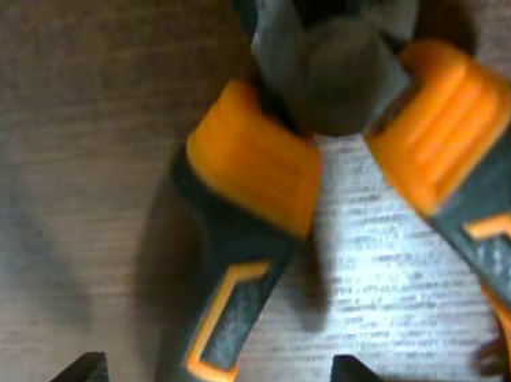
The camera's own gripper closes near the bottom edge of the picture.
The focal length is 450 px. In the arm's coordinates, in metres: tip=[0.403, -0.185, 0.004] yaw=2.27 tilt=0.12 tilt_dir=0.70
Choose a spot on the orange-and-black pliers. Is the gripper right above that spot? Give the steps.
Orange-and-black pliers: pixel (447, 138)
Spot straight below the gripper: (212, 375)
Offset right in the image ≈ 0.030 m
Offset up in the image ≈ 0.058 m
Image right, in the arm's axes = (cos(yaw), sin(yaw)) = (cos(2.27), sin(2.27)) = (-0.644, 0.765)
Image up, in the arm's axes = (-sin(yaw), cos(yaw)) = (-0.765, -0.644)
Move = offset right * image right + offset up * image up = 0.030 * (-0.644, 0.765) + 0.058 * (-0.765, -0.644) = (-0.064, -0.014) m
Target = tip + move = (0.403, -0.185) + (-0.064, -0.014) = (0.339, -0.199) m
Distance to move = sqrt((-0.064)^2 + (-0.014)^2) = 0.066 m
Lined up (within 0.02 m)? 0.066 >= 0.02, so no
